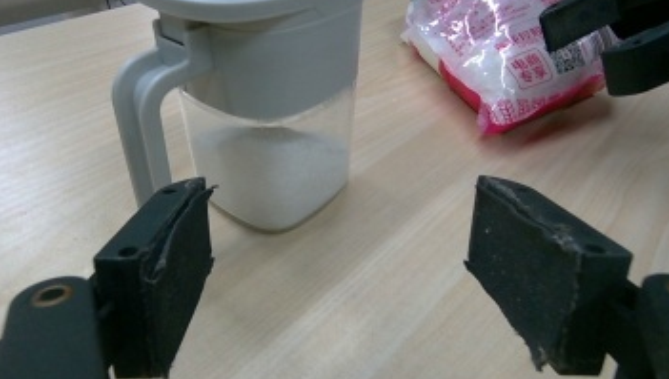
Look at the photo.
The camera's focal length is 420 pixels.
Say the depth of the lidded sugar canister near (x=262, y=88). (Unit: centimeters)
15.1 cm
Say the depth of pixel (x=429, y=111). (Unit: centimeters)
30.5 cm
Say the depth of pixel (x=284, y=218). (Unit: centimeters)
20.1 cm
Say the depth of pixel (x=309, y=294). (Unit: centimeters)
18.0 cm
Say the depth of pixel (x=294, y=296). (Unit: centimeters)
17.9 cm
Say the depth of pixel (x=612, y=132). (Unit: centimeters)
29.3 cm
